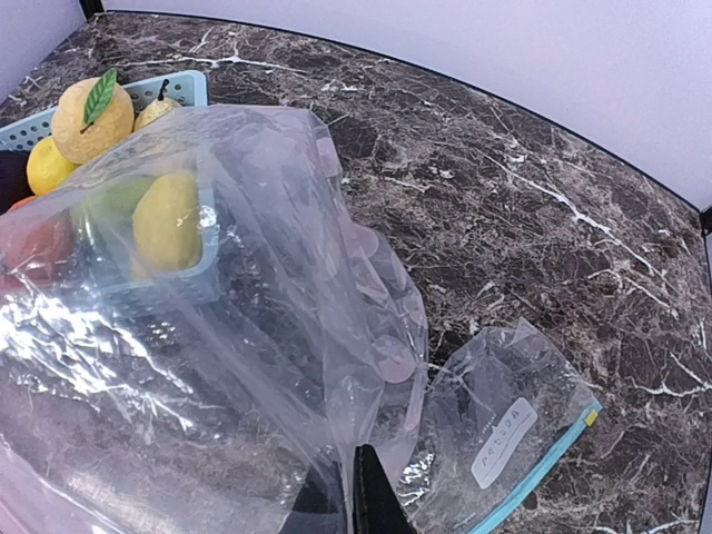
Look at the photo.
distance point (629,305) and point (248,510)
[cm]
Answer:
43.2 cm
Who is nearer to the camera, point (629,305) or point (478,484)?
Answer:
Point (478,484)
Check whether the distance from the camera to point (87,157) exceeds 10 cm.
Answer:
Yes
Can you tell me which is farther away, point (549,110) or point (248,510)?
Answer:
Point (549,110)
